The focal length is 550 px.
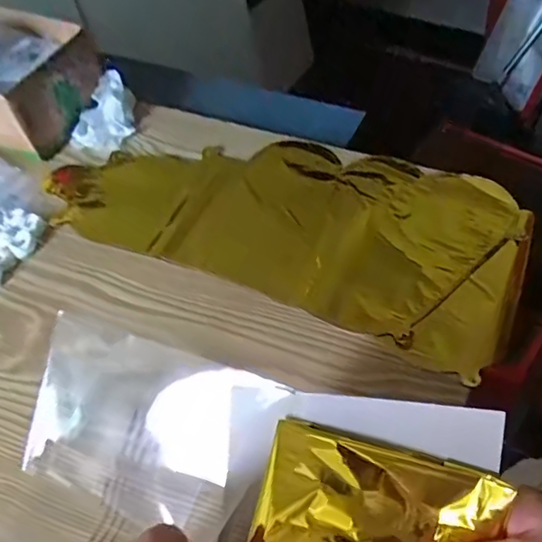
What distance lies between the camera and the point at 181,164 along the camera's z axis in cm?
60.9

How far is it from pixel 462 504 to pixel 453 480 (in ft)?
0.056

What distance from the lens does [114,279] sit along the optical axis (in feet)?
1.693

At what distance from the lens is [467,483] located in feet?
0.926

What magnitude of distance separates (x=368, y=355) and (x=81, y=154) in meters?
0.388

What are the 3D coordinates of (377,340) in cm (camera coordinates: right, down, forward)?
(8.7, 5.6, 42.4)

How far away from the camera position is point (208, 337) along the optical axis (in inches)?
17.88

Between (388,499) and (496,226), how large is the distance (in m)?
0.293

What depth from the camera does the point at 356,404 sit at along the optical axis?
314 mm

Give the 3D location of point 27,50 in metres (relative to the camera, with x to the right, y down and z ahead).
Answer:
(-0.229, -0.206, 0.673)

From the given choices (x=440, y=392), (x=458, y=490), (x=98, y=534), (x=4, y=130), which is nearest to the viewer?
(x=458, y=490)

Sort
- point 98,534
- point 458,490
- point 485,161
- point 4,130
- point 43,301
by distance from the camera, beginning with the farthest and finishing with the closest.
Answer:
point 485,161
point 4,130
point 43,301
point 98,534
point 458,490

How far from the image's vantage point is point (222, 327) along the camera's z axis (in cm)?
46.0

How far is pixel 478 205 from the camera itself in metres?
0.505

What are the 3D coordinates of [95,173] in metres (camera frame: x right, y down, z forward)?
(-0.161, -0.085, 0.622)

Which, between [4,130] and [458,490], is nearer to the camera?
[458,490]

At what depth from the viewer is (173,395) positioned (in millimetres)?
355

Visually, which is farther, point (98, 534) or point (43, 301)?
point (43, 301)

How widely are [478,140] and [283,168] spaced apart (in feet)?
1.748

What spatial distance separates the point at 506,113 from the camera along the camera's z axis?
72.33 inches

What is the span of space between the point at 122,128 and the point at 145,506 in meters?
0.432

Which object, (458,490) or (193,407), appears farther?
(193,407)

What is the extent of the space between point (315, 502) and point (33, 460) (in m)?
0.192
